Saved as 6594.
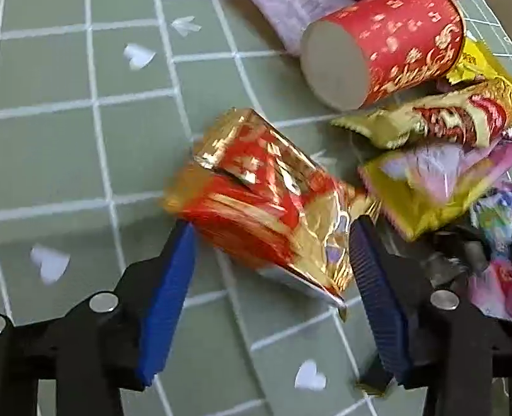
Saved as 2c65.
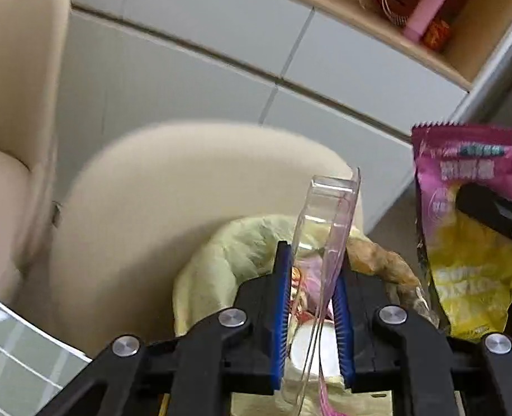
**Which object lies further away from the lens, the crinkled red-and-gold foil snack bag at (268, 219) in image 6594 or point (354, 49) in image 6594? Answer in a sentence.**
Point (354, 49) in image 6594, it's more distant.

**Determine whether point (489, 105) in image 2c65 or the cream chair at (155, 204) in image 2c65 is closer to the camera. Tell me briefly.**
Closer: the cream chair at (155, 204) in image 2c65

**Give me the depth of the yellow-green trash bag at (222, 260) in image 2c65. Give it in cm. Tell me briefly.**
Depth: 31.5 centimeters.

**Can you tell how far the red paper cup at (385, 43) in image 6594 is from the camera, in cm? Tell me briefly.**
16.8 centimeters, roughly.

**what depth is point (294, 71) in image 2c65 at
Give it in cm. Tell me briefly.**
Looks like 71.4 centimeters.

